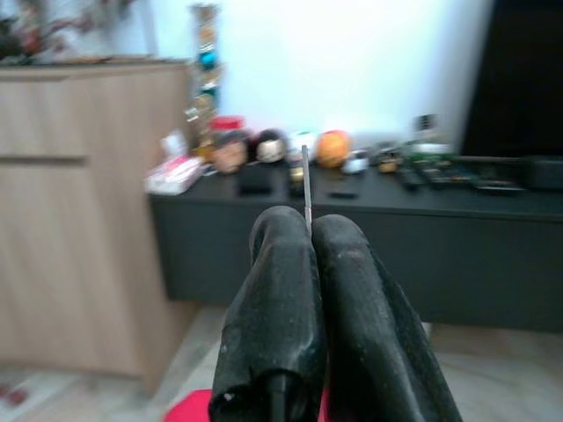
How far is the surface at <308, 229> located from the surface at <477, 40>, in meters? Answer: The distance is about 1.146 m.
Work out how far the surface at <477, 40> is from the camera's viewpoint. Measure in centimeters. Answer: Looks like 98.2 cm.
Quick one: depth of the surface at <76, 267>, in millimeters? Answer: Roughly 813 mm.
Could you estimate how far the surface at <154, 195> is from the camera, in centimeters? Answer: I'd estimate 88.5 cm.
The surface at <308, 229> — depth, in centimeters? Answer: Approximately 9.0 cm.
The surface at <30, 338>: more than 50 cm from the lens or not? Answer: yes
